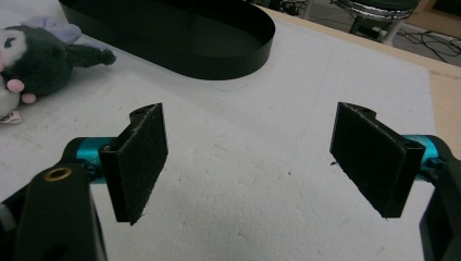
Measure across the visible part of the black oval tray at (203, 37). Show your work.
Real span ≈ 21.3 cm
Edge pixels: (98, 39), (272, 39)
Span in pixels = 272 - 98 = 174 px
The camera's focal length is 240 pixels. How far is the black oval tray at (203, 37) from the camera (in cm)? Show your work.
Distance = focal length · real span / span in pixels = 240 · 21.3 / 174 = 29.4 cm
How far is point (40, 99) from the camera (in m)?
0.22
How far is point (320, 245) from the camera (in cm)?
15.6
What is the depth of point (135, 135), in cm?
8.1
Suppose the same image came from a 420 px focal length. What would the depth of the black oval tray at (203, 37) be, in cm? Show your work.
Distance = focal length · real span / span in pixels = 420 · 21.3 / 174 = 51.4 cm
